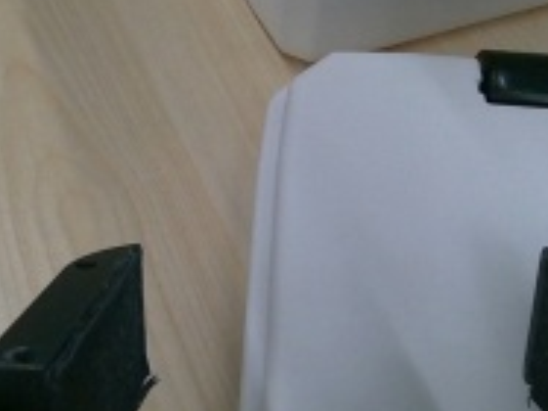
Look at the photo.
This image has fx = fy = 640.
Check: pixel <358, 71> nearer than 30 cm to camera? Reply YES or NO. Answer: YES
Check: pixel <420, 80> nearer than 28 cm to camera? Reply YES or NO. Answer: YES
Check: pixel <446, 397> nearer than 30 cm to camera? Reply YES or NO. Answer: YES
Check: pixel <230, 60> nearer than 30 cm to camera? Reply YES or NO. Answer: YES
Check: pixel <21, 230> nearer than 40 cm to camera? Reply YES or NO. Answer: YES
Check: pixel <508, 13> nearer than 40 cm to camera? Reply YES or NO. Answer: YES
